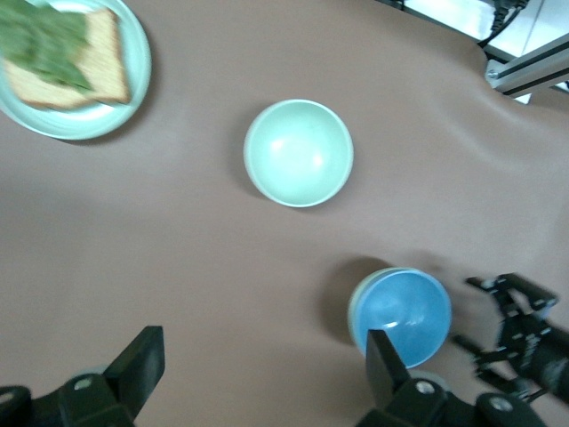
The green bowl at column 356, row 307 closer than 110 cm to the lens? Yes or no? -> Yes.
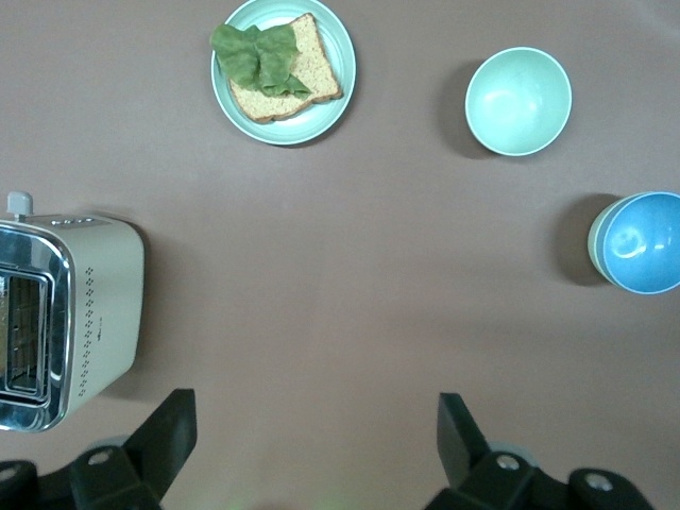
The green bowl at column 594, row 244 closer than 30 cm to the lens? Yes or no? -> No.
